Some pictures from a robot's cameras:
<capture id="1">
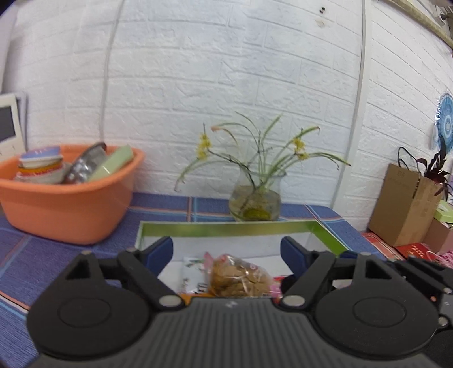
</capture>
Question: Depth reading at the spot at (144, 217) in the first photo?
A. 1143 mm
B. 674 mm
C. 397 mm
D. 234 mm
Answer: C. 397 mm

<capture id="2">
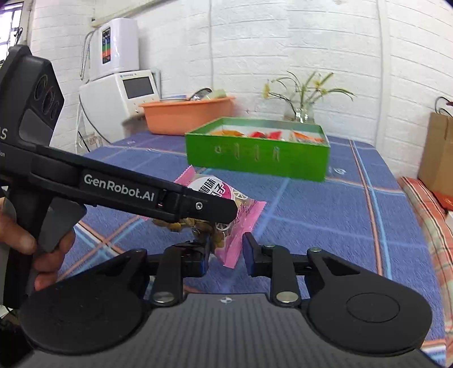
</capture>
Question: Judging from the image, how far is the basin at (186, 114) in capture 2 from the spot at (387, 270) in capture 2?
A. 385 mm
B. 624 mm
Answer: B. 624 mm

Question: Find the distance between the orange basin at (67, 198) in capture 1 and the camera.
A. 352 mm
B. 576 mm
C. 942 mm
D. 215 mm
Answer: D. 215 mm

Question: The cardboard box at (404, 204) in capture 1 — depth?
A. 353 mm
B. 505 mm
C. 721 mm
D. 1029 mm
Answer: B. 505 mm

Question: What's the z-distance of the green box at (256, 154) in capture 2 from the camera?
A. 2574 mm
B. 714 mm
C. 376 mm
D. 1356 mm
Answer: C. 376 mm

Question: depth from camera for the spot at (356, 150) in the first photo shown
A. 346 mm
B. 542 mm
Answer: B. 542 mm

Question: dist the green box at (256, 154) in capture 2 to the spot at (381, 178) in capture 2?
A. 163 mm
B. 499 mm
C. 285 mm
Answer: C. 285 mm

